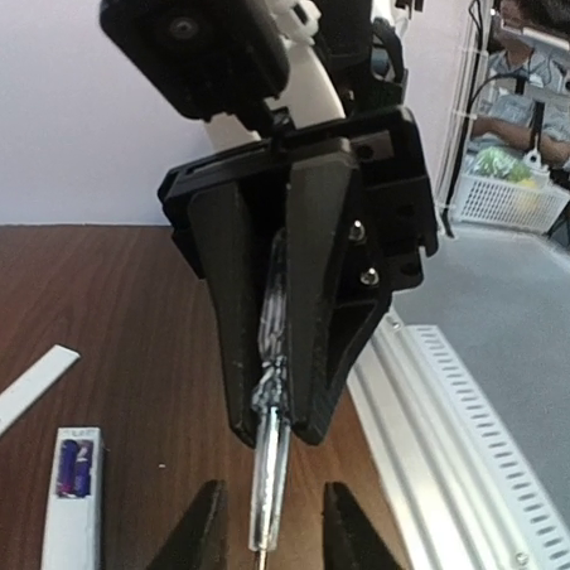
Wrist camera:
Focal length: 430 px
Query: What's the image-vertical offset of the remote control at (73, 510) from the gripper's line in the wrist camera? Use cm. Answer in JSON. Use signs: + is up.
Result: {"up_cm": -12.2}
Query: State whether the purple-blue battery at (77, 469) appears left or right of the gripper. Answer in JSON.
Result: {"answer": "left"}
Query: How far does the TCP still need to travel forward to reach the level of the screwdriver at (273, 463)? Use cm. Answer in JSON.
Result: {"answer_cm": 0.8}
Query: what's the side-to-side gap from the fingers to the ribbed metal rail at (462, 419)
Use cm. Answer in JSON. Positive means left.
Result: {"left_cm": -16.2}
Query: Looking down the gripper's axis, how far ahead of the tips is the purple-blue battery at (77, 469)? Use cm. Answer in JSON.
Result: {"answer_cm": 9.8}
